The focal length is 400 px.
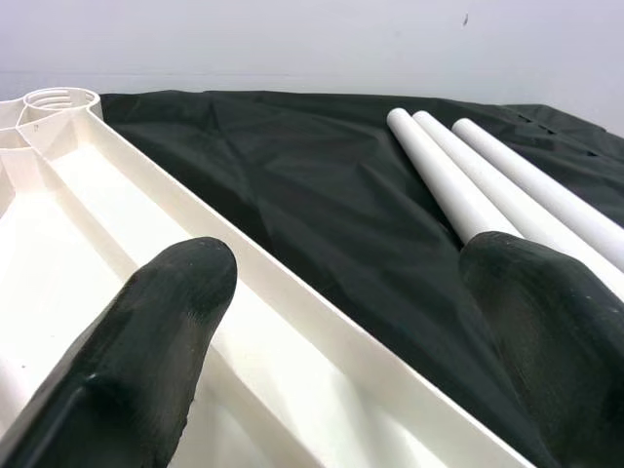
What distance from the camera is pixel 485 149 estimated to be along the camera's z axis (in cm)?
35.6

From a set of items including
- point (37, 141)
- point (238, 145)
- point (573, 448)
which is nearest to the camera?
point (573, 448)

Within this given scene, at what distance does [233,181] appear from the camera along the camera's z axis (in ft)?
0.867

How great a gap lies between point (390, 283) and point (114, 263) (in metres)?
0.136

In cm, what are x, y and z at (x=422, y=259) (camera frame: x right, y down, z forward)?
(6.1, 1.6, 22.7)

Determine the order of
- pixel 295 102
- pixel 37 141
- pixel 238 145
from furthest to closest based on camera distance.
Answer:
1. pixel 295 102
2. pixel 238 145
3. pixel 37 141

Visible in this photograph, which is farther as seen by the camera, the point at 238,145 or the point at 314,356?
the point at 238,145

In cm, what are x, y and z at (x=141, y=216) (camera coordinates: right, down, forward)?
(-9.1, -0.8, 20.7)

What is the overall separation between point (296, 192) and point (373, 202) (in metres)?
0.053

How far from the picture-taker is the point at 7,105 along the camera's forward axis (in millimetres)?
262

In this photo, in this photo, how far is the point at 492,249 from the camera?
0.090m

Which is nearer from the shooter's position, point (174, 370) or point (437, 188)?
point (174, 370)

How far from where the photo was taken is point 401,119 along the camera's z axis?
0.394 m

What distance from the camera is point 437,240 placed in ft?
0.813

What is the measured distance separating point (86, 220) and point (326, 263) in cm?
12.8

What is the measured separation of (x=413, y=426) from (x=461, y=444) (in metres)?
0.016

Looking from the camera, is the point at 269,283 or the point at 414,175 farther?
the point at 414,175

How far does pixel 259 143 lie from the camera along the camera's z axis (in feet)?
1.056

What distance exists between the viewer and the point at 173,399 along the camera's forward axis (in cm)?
6.8

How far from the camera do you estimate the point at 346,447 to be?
12.8 cm

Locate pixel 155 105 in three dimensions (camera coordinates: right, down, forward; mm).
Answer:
(-138, -109, 340)

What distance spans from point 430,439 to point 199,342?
0.093 metres

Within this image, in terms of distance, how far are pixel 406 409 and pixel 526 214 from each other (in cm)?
18.7
